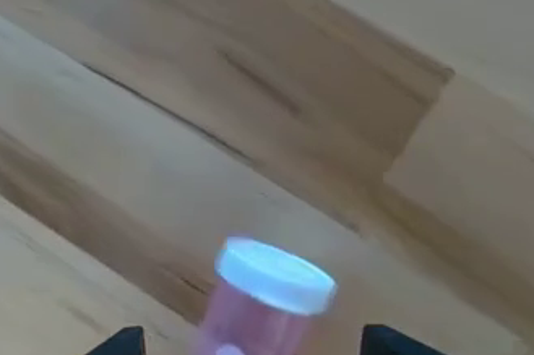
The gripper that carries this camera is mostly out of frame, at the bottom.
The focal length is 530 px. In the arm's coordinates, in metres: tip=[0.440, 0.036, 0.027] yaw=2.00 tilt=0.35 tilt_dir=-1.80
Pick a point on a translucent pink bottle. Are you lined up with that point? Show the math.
Translucent pink bottle: pixel (275, 289)
Spot straight below the gripper: (282, 314)
Offset right in the image: about -0.001 m
Offset up in the image: about 0.007 m
Image right, in the arm's axes = (cos(yaw), sin(yaw)) = (cos(2.00), sin(2.00)) = (-0.416, 0.909)
Image up, in the arm's axes = (-sin(yaw), cos(yaw)) = (-0.909, -0.416)
Move = offset right * image right + offset up * image up = -0.001 * (-0.416, 0.909) + 0.007 * (-0.909, -0.416) = (-0.006, -0.004) m
New position = tip + move = (0.440, 0.036) + (-0.006, -0.004) = (0.434, 0.032) m
Length of the move = sqrt((-0.006)^2 + (-0.004)^2) = 0.007 m
Lined up (within 0.02 m)? 0.007 < 0.02, so yes
